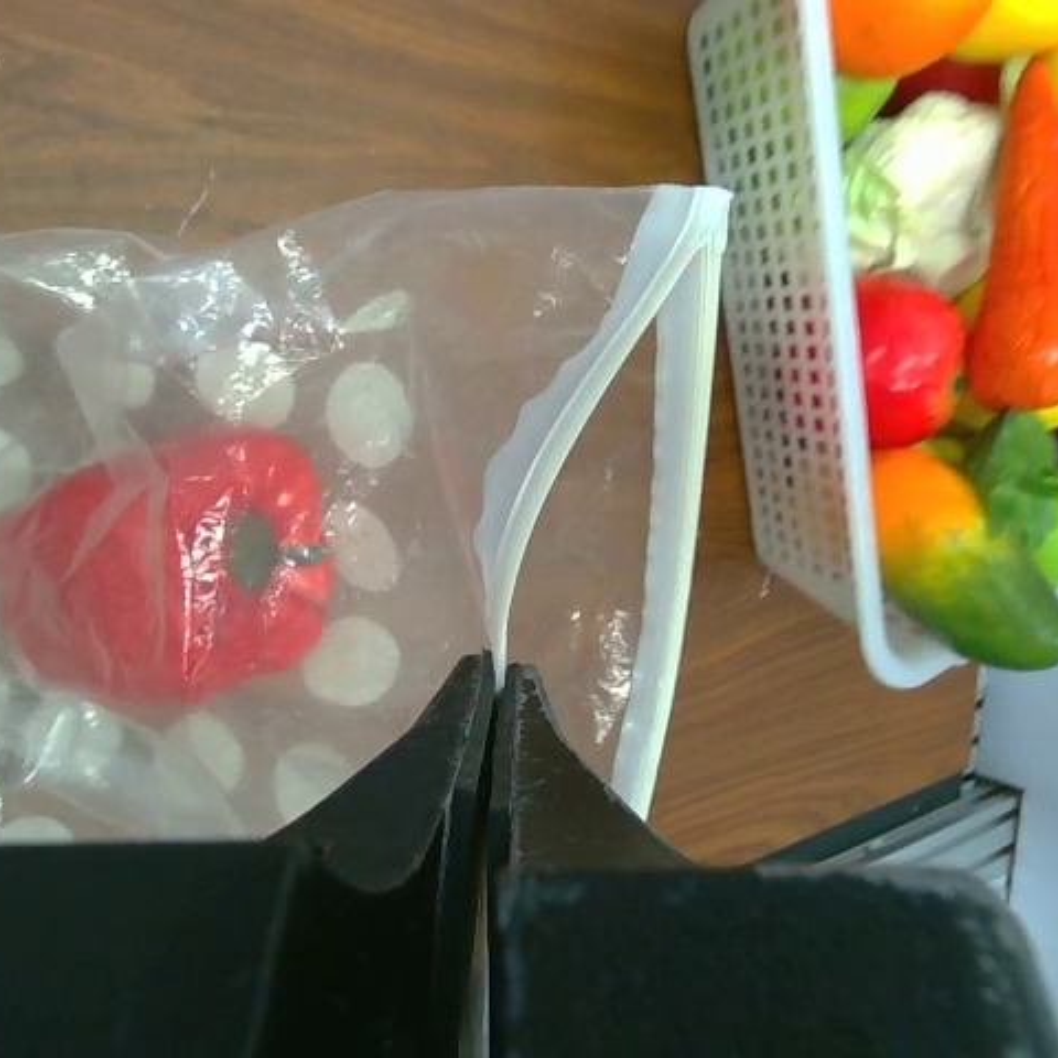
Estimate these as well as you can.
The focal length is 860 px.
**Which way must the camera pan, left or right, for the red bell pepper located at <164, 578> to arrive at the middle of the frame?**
left

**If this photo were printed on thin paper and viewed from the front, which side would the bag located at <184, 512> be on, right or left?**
left

